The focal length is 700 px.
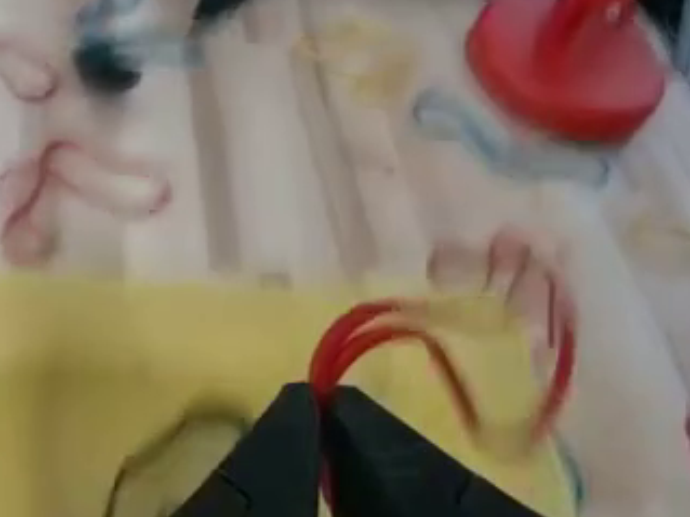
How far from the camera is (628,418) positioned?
397 mm

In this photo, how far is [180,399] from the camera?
1.063ft

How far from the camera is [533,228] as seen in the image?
46.0cm

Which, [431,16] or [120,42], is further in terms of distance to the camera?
[431,16]

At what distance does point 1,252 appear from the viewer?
340 millimetres

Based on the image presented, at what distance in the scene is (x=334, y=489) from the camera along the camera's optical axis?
3.62 inches

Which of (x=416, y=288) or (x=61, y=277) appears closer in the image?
(x=61, y=277)

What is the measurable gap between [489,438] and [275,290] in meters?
0.133

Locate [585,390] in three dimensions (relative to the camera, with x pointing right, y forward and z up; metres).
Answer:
(0.130, 0.399, -0.073)

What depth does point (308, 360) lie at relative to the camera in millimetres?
358

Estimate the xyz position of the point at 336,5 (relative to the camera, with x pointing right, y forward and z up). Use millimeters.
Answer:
(-8, 535, 188)

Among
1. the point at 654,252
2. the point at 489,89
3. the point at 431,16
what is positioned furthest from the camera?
the point at 431,16

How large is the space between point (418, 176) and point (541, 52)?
149mm

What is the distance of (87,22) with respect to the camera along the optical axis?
0.451 m

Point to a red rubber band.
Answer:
(338, 349)

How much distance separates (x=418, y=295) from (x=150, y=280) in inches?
5.89

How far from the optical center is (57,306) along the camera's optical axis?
333 mm

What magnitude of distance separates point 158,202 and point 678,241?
0.340m
